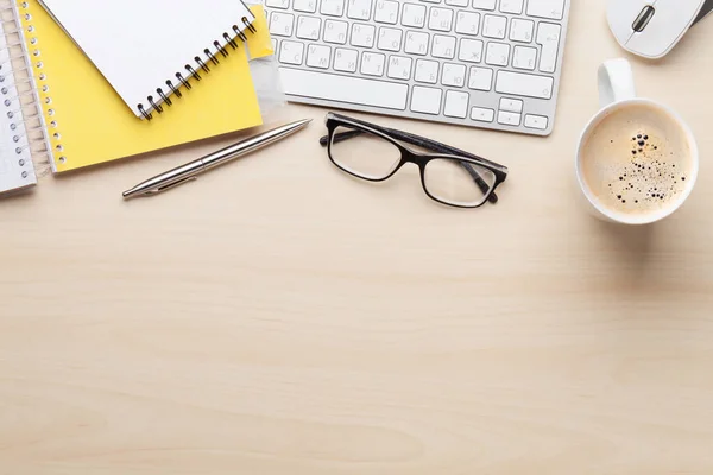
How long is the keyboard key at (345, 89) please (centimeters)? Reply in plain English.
The length of the keyboard key at (345, 89) is about 8.8cm.

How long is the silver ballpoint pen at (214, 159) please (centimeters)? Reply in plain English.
The length of the silver ballpoint pen at (214, 159) is about 14.0cm.

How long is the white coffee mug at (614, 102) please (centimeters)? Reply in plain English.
The length of the white coffee mug at (614, 102) is about 11.0cm.

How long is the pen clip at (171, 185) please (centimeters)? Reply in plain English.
The length of the pen clip at (171, 185) is about 3.7cm.

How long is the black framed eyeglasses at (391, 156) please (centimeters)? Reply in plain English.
The length of the black framed eyeglasses at (391, 156) is about 12.7cm.

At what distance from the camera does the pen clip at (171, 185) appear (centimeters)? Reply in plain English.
From the viewpoint of this photo, the pen clip at (171, 185) is 82.0cm away.

